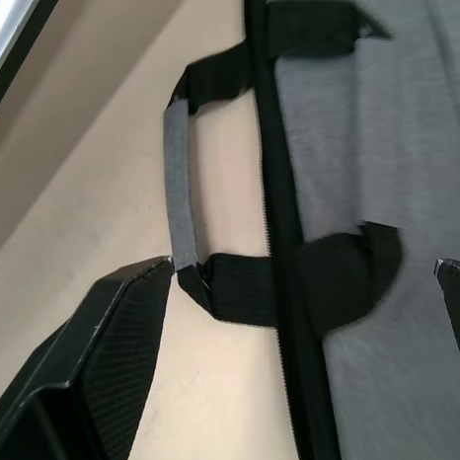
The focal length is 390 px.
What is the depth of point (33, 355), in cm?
6.3
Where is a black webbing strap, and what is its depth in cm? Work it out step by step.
Location: (302, 29)
Endpoints: (267, 29), (384, 29)
Span in pixels = 384 - 267 = 117 px
Actual span ≈ 6.2 cm
Distance from the camera = focal length * actual span / span in pixels = 390 * 6.2 / 117 = 20.7 cm
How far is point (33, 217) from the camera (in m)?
0.21
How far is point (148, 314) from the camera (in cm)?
8.5
